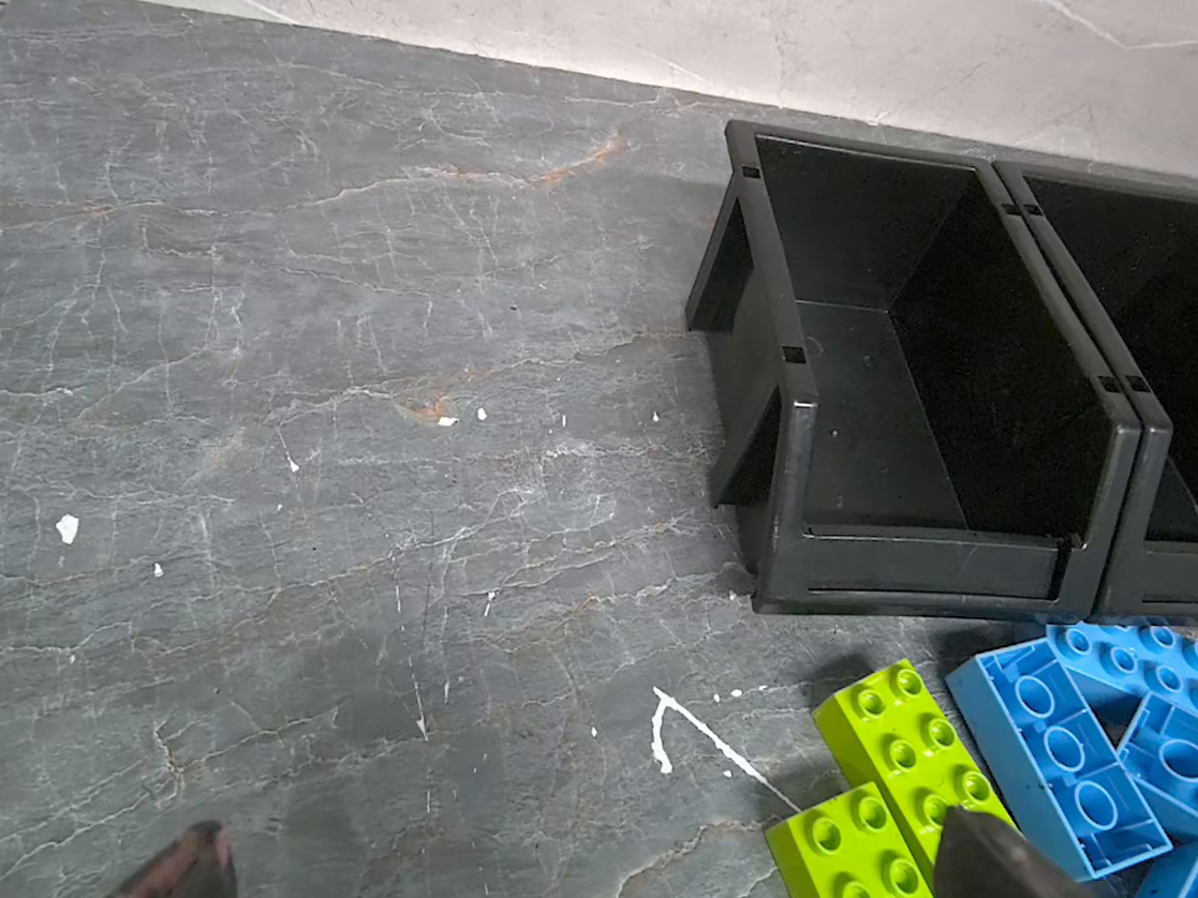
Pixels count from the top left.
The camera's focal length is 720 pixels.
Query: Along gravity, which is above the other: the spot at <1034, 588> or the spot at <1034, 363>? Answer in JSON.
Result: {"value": "spot at <1034, 363>"}
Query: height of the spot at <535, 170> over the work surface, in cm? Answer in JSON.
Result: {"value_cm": 0.0}
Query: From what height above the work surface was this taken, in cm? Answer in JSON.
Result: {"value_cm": 23.0}
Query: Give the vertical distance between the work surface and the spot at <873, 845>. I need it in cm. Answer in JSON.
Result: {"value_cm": 2.0}
